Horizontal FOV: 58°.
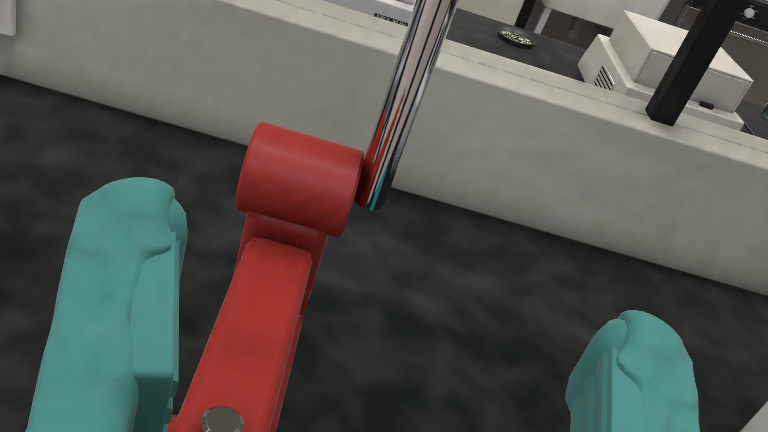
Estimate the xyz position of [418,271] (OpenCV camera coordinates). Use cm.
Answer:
(3.7, 5.9, 73.9)

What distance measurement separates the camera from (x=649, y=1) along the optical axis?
10.174ft

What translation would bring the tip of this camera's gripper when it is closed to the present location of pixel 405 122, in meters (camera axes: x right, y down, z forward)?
(0.008, -0.055, 0.176)

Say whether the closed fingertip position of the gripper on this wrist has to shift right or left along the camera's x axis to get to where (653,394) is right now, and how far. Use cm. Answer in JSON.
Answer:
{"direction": "right", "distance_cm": 4.0}

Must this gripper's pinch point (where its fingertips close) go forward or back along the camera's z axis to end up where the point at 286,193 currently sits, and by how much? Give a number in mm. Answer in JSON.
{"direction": "forward", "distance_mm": 189}

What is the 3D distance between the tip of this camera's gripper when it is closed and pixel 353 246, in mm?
620

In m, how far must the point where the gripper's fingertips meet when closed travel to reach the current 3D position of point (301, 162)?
0.196

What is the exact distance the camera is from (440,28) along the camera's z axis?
27.1 cm

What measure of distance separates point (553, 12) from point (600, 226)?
3.153m

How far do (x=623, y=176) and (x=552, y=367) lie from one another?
27.4 centimetres

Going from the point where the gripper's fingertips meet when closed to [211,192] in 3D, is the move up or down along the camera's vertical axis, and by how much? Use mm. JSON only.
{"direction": "up", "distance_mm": 39}

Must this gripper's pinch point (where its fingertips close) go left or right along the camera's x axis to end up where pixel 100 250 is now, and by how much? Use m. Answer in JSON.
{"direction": "left", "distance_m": 0.041}

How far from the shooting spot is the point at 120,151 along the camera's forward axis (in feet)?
2.487

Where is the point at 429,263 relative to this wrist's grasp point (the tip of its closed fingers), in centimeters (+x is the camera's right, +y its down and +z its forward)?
(4.9, 3.8, 63.4)

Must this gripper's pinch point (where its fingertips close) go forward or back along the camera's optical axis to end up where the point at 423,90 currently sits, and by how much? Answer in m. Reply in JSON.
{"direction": "forward", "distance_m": 0.168}

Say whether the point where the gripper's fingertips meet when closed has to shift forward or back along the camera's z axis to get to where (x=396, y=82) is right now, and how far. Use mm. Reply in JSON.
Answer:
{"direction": "forward", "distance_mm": 166}

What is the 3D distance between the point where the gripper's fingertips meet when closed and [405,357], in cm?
52.1

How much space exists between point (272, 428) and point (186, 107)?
1.960 feet

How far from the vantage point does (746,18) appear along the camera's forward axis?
3089 mm

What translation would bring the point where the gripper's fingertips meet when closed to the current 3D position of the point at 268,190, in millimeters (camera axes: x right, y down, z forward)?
(-53, -26, 188)
